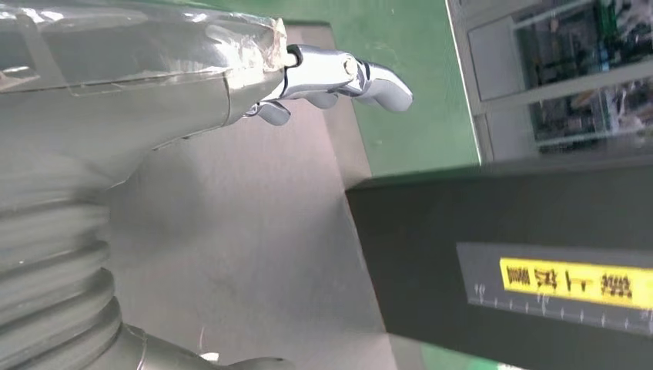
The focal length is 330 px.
<question>Looking at this photo, what's the depth of the surface at 249,353?
1) 0.355 metres 2) 0.216 metres</question>
<answer>2)</answer>
<question>Range to the surface at 178,148?
1) 0.292 metres 2) 0.193 metres</question>
<answer>2)</answer>
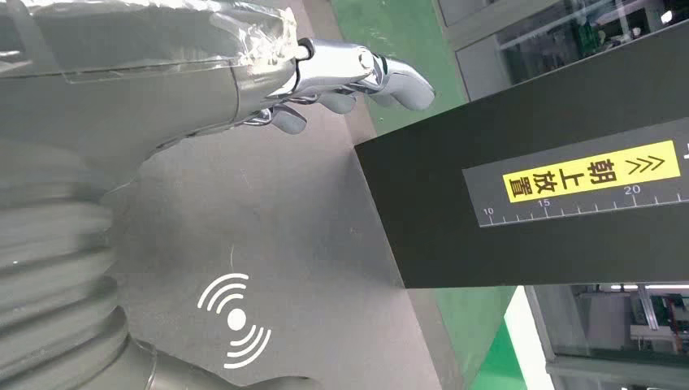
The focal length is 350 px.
<question>Looking at this photo, what's the depth of the surface at 635,114?
1) 0.197 metres 2) 0.098 metres 3) 0.024 metres 4) 0.048 metres</question>
<answer>1)</answer>
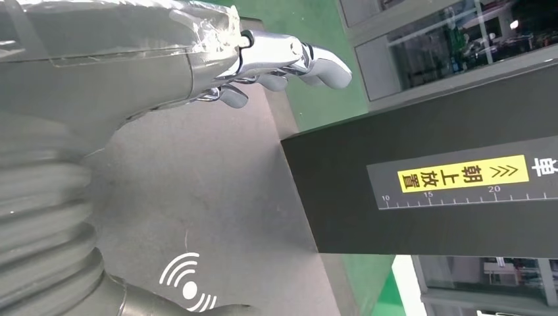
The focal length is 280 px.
<question>Looking at this photo, what's the depth of the surface at 535,108?
1) 0.428 metres 2) 0.196 metres 3) 0.938 metres 4) 0.089 metres</question>
<answer>2)</answer>
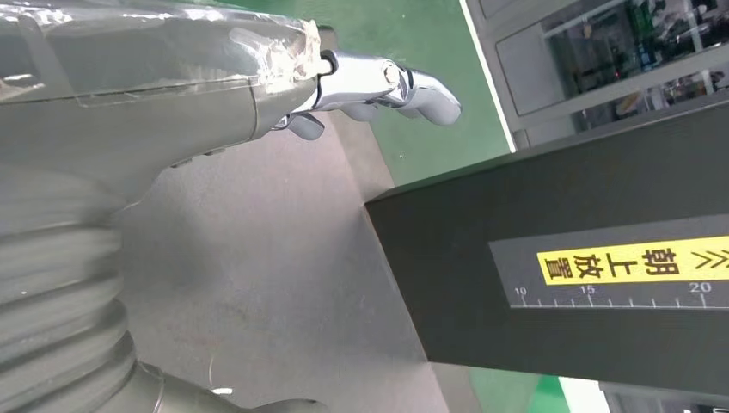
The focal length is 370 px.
<question>Looking at this photo, what's the depth of the surface at 148,205?
1) 0.112 metres 2) 0.185 metres</question>
<answer>2)</answer>
